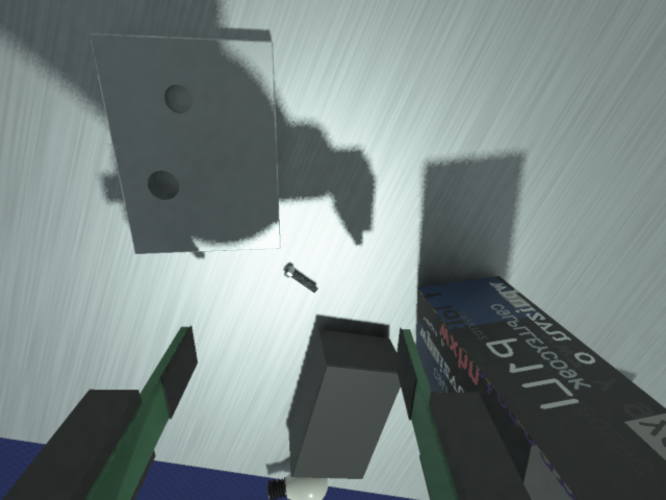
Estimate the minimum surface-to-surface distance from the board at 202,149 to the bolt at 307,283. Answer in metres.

0.016 m

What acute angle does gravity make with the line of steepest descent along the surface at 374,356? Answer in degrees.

0 deg

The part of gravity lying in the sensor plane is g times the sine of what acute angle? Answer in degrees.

25 deg

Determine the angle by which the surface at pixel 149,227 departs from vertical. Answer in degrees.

90 deg

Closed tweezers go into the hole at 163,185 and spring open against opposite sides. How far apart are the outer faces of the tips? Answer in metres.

0.012 m

